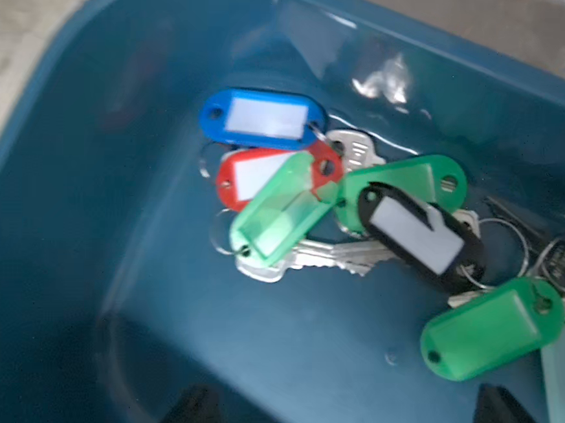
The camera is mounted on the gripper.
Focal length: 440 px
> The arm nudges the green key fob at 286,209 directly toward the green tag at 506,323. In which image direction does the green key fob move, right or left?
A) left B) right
B
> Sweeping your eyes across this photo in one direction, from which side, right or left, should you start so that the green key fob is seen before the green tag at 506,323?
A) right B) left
B
